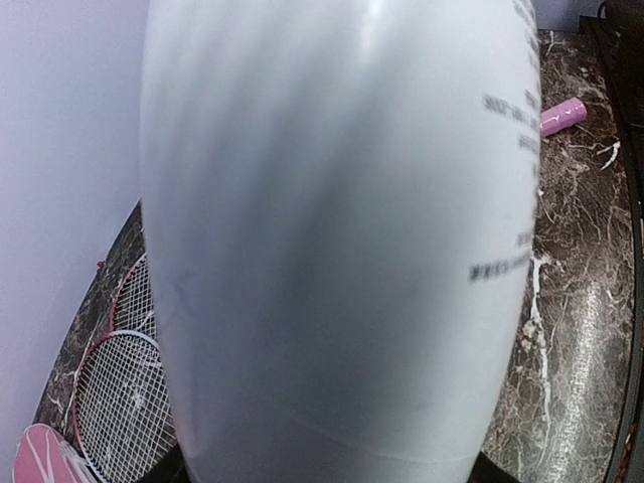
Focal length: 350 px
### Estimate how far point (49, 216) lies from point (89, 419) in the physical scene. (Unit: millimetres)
323 mm

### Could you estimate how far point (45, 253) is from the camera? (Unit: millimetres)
452 mm

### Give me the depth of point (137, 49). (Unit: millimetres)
522 mm

